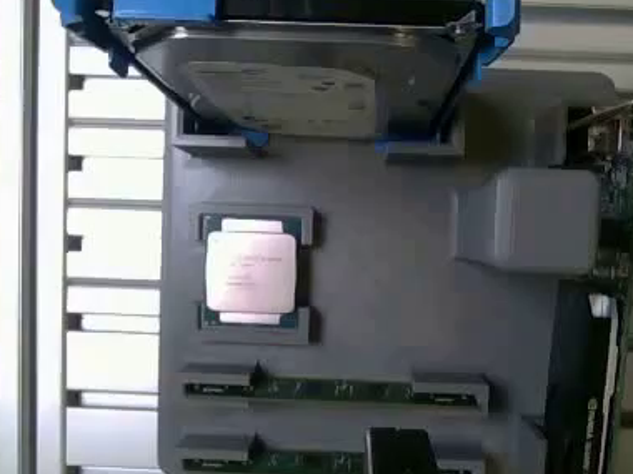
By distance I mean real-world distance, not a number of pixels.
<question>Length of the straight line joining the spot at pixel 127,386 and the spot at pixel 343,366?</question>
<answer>11.3cm</answer>
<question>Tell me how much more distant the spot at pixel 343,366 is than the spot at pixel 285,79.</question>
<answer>10.7cm</answer>
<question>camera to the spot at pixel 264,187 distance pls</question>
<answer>32.3cm</answer>
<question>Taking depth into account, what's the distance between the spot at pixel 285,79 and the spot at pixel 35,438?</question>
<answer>25.0cm</answer>
